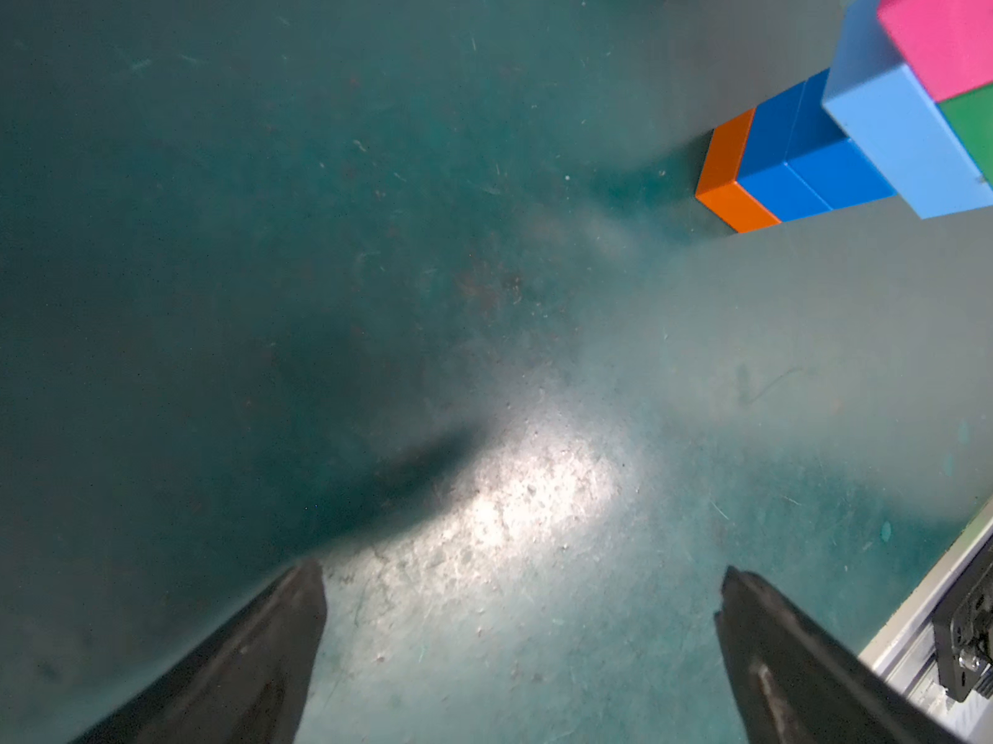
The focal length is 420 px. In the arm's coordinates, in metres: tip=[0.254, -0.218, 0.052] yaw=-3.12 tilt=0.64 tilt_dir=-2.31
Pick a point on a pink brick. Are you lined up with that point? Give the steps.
Pink brick: pixel (966, 42)
Spot straight below the gripper: (465, 529)
Gap right in the image ≈ 0.074 m
Gap up in the image ≈ 0.109 m
Image right, in the arm's axes = (cos(yaw), sin(yaw)) = (cos(-3.12), sin(-3.12)) = (-1.000, -0.022)
Image up, in the arm's axes = (-sin(yaw), cos(yaw)) = (0.022, -1.000)
Move = gap right × image right + gap up × image up = 0.074 × (-1.000, -0.022) + 0.109 × (0.022, -1.000) = (-0.072, -0.111) m
Goal = tip + move = (0.254, -0.218) + (-0.072, -0.111) = (0.182, -0.329) m
Length of the move = √((-0.072)² + (-0.111)²) = 0.132 m
Lined up (within 0.02 m)? 0.132 ≥ 0.02, so no
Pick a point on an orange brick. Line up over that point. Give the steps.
Orange brick: pixel (722, 194)
Spot straight below the gripper: (465, 529)
Gap right in the image ≈ 0.100 m
Gap up in the image ≈ 0.109 m
Image right, in the arm's axes = (cos(yaw), sin(yaw)) = (cos(-3.12), sin(-3.12)) = (-1.000, -0.022)
Image up, in the arm's axes = (-sin(yaw), cos(yaw)) = (0.022, -1.000)
Move = gap right × image right + gap up × image up = 0.100 × (-1.000, -0.022) + 0.109 × (0.022, -1.000) = (-0.098, -0.111) m
Goal = tip + move = (0.254, -0.218) + (-0.098, -0.111) = (0.156, -0.329) m
Length of the move = √((-0.098)² + (-0.111)²) = 0.148 m
Already lined up (within 0.02 m)? 0.148 ≥ 0.02, so no
